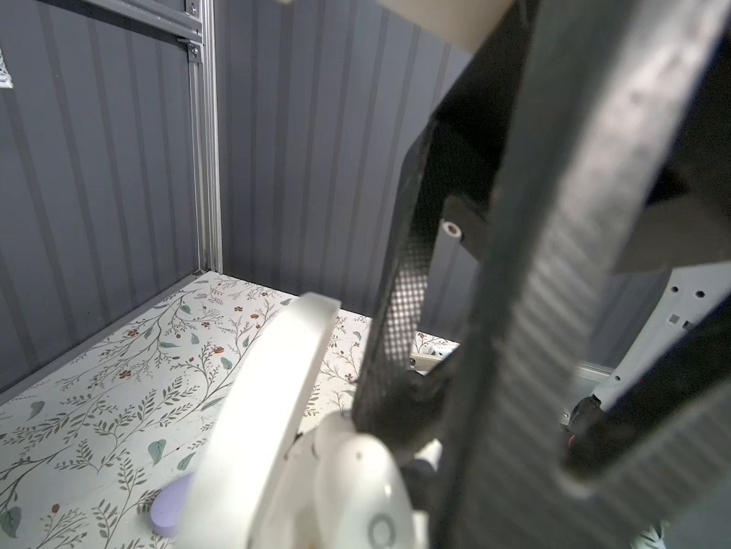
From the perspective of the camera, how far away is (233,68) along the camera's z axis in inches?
23.65

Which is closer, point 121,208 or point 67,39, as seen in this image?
point 67,39

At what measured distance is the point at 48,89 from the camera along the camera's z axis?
38.6 cm

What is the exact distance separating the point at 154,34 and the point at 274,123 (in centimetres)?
21.8

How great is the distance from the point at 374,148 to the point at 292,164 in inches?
7.05

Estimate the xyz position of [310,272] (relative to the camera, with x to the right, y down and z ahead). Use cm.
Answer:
(-13.3, -0.4, 74.7)

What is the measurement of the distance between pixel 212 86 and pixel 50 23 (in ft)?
0.857

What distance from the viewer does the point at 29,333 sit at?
1.415ft

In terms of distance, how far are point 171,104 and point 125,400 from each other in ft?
1.574

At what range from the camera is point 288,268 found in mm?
754

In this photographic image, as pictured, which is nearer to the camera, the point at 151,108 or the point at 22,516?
the point at 22,516

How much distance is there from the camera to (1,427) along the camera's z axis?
362 millimetres

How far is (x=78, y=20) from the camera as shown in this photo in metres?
0.398

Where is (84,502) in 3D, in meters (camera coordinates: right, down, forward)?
(-0.291, 0.220, 0.318)

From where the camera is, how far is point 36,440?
358 mm

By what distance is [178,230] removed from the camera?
66.4 centimetres

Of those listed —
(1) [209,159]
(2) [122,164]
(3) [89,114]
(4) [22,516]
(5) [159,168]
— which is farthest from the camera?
(1) [209,159]

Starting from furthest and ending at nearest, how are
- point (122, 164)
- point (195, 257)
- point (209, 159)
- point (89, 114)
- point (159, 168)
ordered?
point (195, 257) > point (209, 159) > point (159, 168) > point (122, 164) > point (89, 114)

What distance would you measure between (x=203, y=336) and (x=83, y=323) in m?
0.182

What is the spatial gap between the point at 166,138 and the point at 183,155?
0.179 feet

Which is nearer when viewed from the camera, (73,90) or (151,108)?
(73,90)

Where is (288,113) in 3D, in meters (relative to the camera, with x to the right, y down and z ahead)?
(-0.154, -0.300, 0.613)

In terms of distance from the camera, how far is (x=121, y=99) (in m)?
0.477
